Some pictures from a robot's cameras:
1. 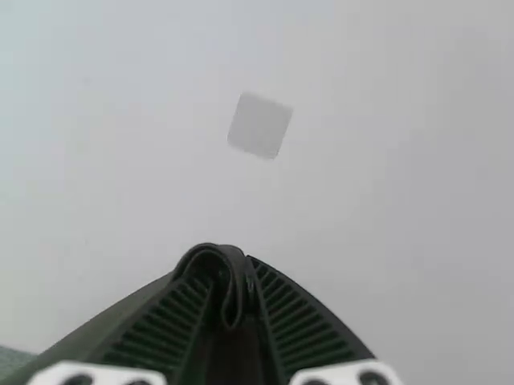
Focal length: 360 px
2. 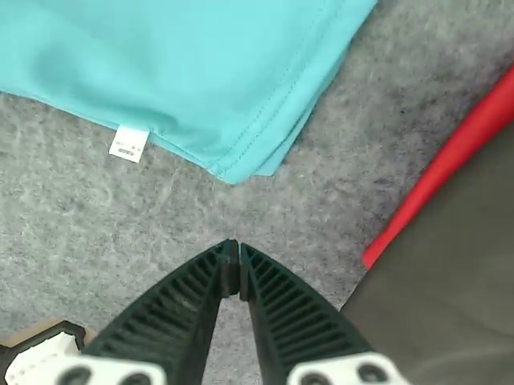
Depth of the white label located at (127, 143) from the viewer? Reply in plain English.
The distance between the lens and the white label located at (127, 143) is 18.9 centimeters.
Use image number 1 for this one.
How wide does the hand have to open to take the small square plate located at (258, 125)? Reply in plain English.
The width across the small square plate located at (258, 125) works out to 5.8 centimeters.
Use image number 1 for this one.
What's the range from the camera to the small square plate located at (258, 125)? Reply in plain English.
From where the picture was taken, the small square plate located at (258, 125) is about 38.5 centimeters away.
